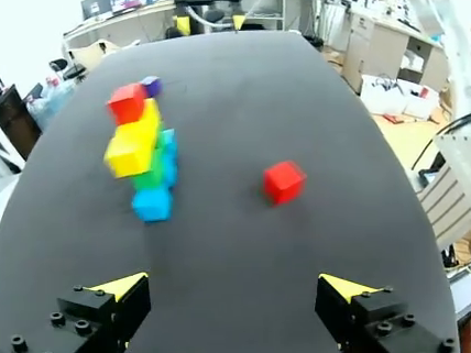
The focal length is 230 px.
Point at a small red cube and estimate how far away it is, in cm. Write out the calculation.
Location: (283, 181)
Opposite edges: (265, 192), (302, 171)
Apparent span = √((302 - 265)² + (192 - 171)²) = 43 px
Physical span ≈ 4.7 cm
Distance from the camera = focal length × physical span / apparent span = 230 × 4.7 / 43 = 25.1 cm
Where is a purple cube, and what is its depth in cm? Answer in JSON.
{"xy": [151, 83], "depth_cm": 38.9}
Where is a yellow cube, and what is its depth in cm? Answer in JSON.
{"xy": [129, 150], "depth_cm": 19.6}
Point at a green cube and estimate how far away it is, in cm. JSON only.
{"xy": [151, 179], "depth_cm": 22.8}
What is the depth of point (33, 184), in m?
0.303
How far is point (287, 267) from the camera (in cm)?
21.6
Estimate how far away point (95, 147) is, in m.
0.338
